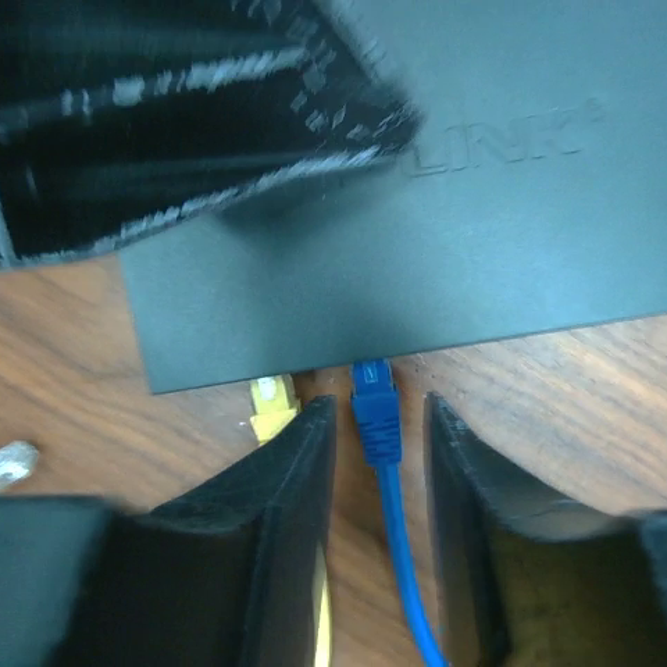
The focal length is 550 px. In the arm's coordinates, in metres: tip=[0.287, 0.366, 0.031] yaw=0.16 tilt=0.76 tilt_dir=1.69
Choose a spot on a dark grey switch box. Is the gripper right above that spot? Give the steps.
Dark grey switch box: pixel (563, 195)
Spot straight below the gripper: (376, 406)
Gap right in the image ≈ 0.046 m
Gap up in the image ≈ 0.055 m
Image right, in the arm's axes = (cos(yaw), sin(yaw)) = (cos(0.16), sin(0.16)) = (0.987, 0.159)
Image up, in the arm's axes = (-sin(yaw), cos(yaw)) = (-0.159, 0.987)
Move = gap right × image right + gap up × image up = 0.046 × (0.987, 0.159) + 0.055 × (-0.159, 0.987) = (0.037, 0.062) m
New position = tip + move = (0.287, 0.366) + (0.037, 0.062) = (0.324, 0.428) m
Length of the move = √(0.037² + 0.062²) = 0.072 m
Lined up (within 0.02 m)? 0.072 ≥ 0.02, so no
